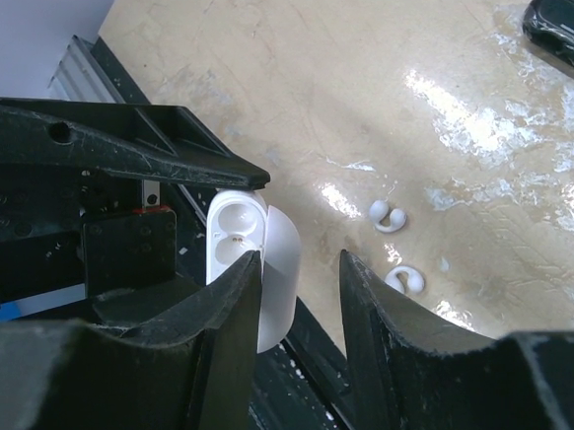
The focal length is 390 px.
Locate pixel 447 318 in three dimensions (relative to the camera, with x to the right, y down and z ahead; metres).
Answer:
(0.112, 0.072, 0.265)

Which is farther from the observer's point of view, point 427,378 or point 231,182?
point 231,182

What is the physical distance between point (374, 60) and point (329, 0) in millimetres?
82

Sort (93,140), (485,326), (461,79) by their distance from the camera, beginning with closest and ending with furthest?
(93,140) < (485,326) < (461,79)

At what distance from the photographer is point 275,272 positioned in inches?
6.17

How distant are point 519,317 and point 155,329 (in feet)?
0.802

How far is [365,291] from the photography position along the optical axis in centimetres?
9.9

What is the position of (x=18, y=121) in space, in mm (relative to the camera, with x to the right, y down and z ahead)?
(-98, -34, 145)

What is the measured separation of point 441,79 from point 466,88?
0.020m

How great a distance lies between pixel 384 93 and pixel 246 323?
0.854 feet

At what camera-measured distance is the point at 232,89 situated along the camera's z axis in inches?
16.11

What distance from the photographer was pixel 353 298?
101mm

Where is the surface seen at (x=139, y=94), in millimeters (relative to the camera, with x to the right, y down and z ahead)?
(-190, -156, 506)

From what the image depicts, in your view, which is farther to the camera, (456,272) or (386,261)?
(386,261)

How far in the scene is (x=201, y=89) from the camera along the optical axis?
0.436 metres

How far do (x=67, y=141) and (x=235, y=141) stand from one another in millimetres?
254

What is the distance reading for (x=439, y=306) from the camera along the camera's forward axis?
0.884 feet

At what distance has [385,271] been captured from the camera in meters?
0.295

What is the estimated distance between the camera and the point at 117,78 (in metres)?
0.541

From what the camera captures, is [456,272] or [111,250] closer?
[111,250]

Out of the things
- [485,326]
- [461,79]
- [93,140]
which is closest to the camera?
[93,140]

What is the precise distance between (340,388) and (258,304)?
21.6cm

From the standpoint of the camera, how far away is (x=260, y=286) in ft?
0.445
